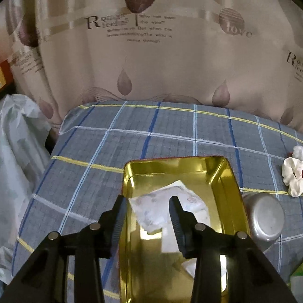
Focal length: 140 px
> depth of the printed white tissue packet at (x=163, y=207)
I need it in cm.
around 18.2 cm
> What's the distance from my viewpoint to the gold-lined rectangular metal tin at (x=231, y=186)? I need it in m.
around 0.203 m
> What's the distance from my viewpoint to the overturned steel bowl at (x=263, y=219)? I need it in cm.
around 15.4 cm
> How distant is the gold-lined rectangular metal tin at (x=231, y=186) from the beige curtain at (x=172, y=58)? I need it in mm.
around 317 mm
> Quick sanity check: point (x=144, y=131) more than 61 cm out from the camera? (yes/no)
no
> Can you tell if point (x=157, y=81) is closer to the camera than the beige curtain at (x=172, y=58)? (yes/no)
no
